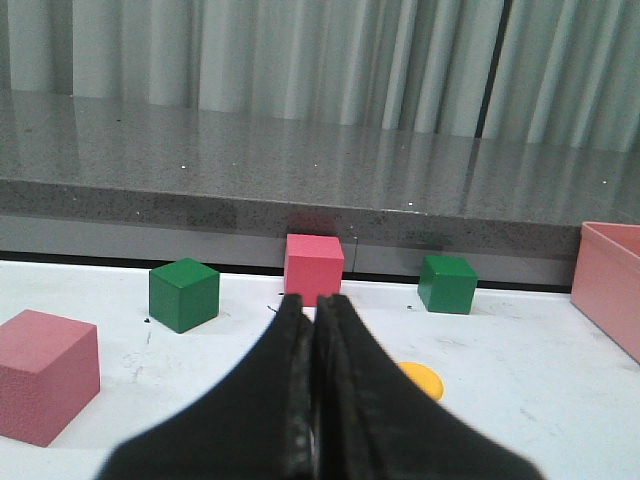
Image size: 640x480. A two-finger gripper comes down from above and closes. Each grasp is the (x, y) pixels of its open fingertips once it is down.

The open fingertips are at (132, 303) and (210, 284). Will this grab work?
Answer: Yes

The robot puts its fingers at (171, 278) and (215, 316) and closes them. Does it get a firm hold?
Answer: Yes

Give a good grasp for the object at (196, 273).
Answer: [[139, 308], [223, 291]]

